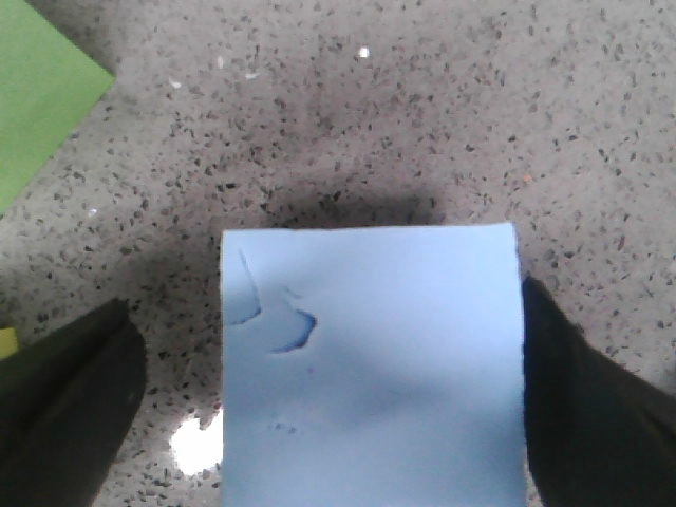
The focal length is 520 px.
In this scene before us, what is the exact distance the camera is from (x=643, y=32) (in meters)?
0.170

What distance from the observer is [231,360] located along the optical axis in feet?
0.333

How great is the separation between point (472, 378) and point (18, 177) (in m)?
0.141

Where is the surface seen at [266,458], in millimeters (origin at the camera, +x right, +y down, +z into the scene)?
(-14, 44, 100)

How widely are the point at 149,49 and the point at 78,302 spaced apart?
0.270ft

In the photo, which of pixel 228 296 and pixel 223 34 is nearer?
pixel 228 296

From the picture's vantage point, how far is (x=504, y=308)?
0.104m

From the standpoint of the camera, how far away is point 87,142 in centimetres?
16.4

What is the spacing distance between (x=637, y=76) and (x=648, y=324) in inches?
3.14

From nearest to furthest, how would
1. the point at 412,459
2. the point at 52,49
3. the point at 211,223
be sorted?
the point at 412,459 < the point at 52,49 < the point at 211,223

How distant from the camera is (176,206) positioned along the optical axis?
0.163 m

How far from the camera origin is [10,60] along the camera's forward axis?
0.406ft

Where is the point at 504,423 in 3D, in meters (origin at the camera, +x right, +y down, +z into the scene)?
(0.032, 0.037, 0.101)

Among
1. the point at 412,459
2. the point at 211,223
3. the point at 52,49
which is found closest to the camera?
the point at 412,459

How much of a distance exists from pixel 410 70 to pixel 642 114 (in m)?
0.076

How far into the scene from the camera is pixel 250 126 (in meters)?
0.165

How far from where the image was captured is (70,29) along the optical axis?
16.5 centimetres

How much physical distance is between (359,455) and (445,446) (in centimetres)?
1.7

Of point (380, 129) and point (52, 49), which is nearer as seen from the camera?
point (52, 49)

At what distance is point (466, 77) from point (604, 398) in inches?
4.69

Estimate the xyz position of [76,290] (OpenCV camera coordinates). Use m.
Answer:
(-0.081, 0.019, 0.161)

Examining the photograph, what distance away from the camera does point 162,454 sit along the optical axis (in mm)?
158

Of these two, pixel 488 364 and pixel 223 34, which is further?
pixel 223 34
